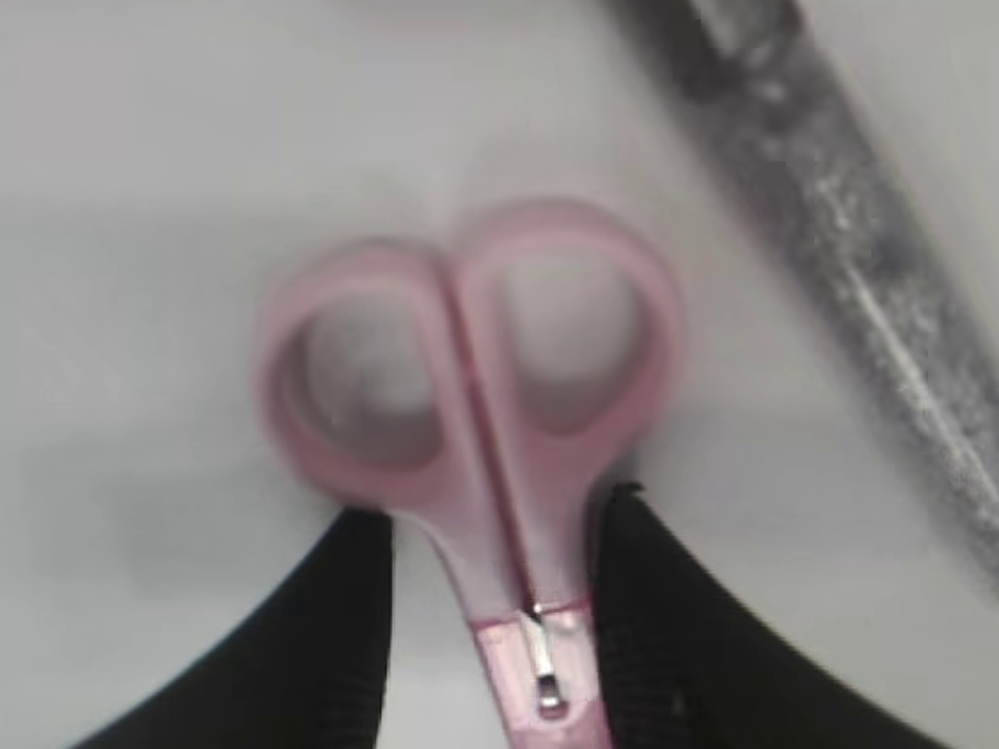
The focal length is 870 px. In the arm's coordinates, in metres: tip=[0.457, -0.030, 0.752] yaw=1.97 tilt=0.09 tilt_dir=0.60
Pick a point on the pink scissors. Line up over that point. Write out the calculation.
Pink scissors: pixel (499, 485)
Spot straight below the gripper: (490, 555)
Gap right in the picture ≈ 0.002 m
Gap up in the picture ≈ 0.011 m
Picture right, in the arm's axes = (cos(yaw), sin(yaw)) = (cos(1.97), sin(1.97)) = (-0.389, 0.921)
Picture up, in the arm's axes = (-sin(yaw), cos(yaw)) = (-0.921, -0.389)
Move = gap right · picture right + gap up · picture up = 0.002 · (-0.389, 0.921) + 0.011 · (-0.921, -0.389) = (-0.011, -0.002) m
Target = tip + move = (0.457, -0.030) + (-0.011, -0.002) = (0.446, -0.032) m
Distance to move = √((-0.011)² + (-0.002)²) = 0.011 m
Already lined up (within 0.02 m)? 0.011 < 0.02, so yes
